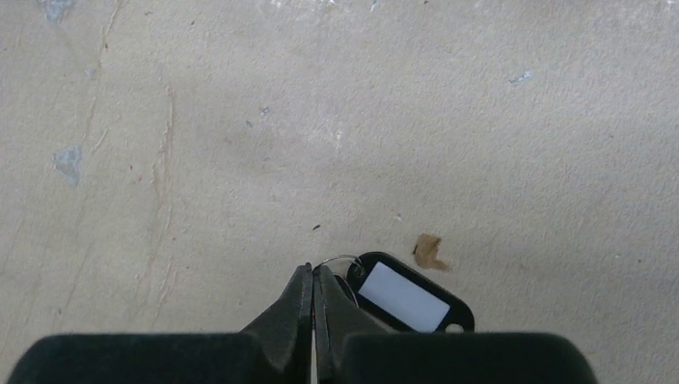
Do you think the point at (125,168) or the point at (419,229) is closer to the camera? point at (419,229)
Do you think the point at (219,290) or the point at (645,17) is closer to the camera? point at (645,17)
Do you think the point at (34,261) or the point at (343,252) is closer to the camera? point at (343,252)
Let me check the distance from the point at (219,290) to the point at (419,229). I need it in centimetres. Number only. 8.4
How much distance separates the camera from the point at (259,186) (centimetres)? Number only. 16.2
